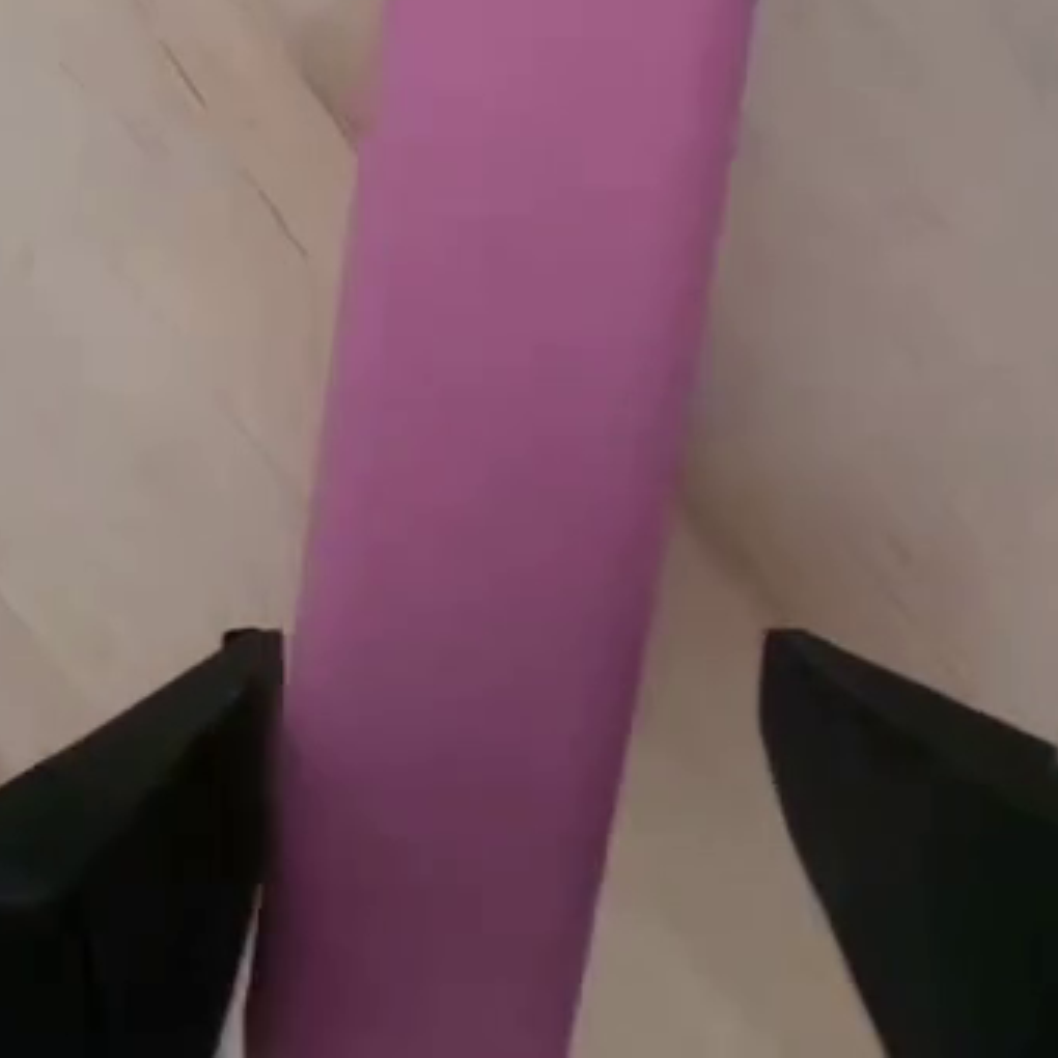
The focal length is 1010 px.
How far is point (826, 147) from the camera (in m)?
0.144
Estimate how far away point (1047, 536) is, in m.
0.145
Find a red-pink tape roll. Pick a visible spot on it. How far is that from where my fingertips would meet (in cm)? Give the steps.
Where the fingertips would meet: pixel (534, 683), depth ~ 11.0 cm
Red-pink tape roll: pixel (561, 76), depth ~ 8.3 cm
Forward = object depth - fingertip depth = 8.3 - 11.0 = -2.7 cm
Right of the fingertips ~ 0.0 cm
Down from the fingertips ~ -5.5 cm
Total distance = sqrt(forward**2 + right**2 + down**2) = sqrt((-2.7)**2 + 0.0**2 + (-5.5)**2) = 6.1 cm
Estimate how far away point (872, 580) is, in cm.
14.9
